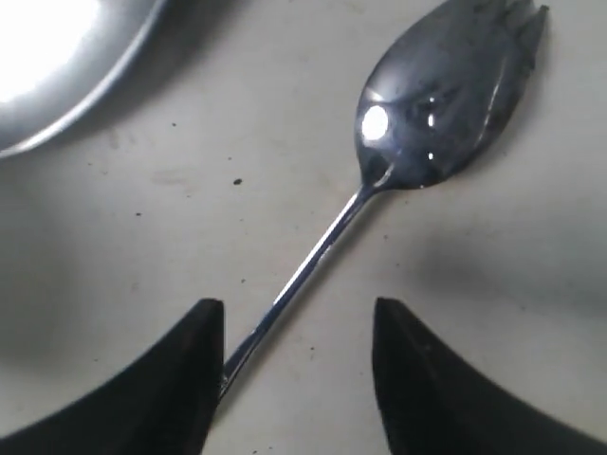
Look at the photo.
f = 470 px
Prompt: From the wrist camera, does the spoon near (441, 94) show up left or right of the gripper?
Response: Right.

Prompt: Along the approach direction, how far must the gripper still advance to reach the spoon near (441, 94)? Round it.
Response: About 0.03 m.

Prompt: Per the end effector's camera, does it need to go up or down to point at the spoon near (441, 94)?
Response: Up.

